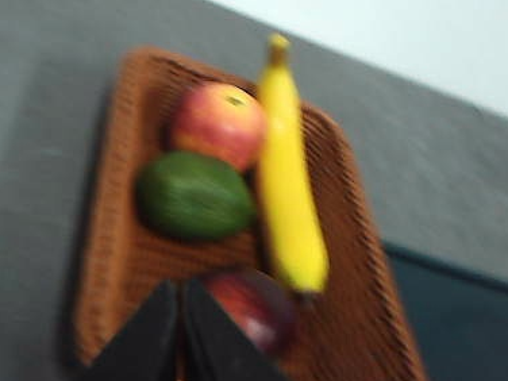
Prompt: For the next grasp on the banana, shift left or shift right?
Response: Right.

Prompt: The glossy dark-maroon plum sits on which side of the fingers, left or right?
Response: right

Prompt: hand lined up w/ the apple to within 3.4 cm?
Response: No.

Prompt: Along the approach direction, how far is the apple past the fingertips?
Response: It's 29.5 cm.

Prompt: How much left-right adjustment before the fingers are lined up with the green fruit?
Response: Approximately 0.9 cm to the right.

Prompt: if the hand moves 50 cm straight ahead, does it still fall short of the banana
Response: No.

Prompt: Looking down the gripper's axis, how far ahead of the tips is the glossy dark-maroon plum?
Response: That'd be 16.4 cm.

